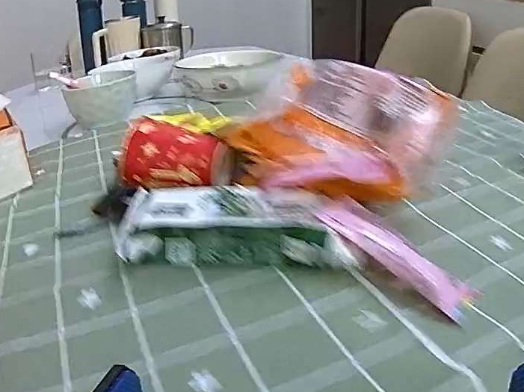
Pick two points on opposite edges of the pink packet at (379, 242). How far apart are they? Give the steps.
Actual size ~ 10.9 cm
Edges: (328, 204), (463, 304)
Size in the image = sqrt((463 - 328)**2 + (304 - 204)**2) = 168 px
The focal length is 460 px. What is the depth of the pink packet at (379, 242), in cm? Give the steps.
Depth = focal length * actual size / size in the image = 460 * 10.9 / 168 = 29.8 cm
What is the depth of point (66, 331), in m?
0.245
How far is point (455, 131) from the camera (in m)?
0.552
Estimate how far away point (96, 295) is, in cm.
27.5
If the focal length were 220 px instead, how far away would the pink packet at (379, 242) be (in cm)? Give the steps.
Depth = focal length * actual size / size in the image = 220 * 10.9 / 168 = 14.3 cm
